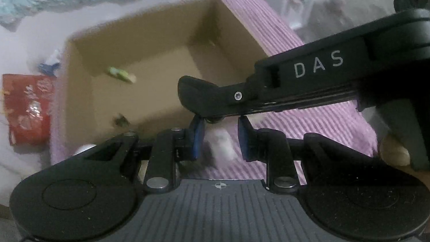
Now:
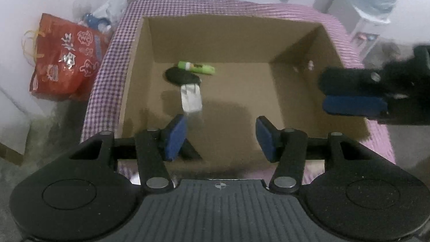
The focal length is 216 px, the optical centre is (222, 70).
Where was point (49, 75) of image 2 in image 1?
[22, 125]
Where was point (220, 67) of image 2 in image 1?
[145, 64]
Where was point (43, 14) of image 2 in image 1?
[3, 75]
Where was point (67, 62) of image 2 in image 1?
[34, 110]
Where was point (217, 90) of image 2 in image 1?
[146, 83]
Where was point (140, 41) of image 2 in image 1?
[70, 59]
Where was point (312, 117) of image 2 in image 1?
[237, 78]
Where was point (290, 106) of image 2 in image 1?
[213, 75]
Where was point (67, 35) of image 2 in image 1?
[28, 87]
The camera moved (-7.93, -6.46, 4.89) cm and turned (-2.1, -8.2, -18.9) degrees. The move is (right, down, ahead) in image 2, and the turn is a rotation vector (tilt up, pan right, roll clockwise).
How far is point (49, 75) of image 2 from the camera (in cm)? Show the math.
In image 1: (22, 125)
Lens distortion: too large to triangulate
Depth ~ 51.9 cm
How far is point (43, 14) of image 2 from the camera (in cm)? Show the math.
In image 1: (3, 75)
Lens distortion: too large to triangulate
Depth ~ 59.7 cm
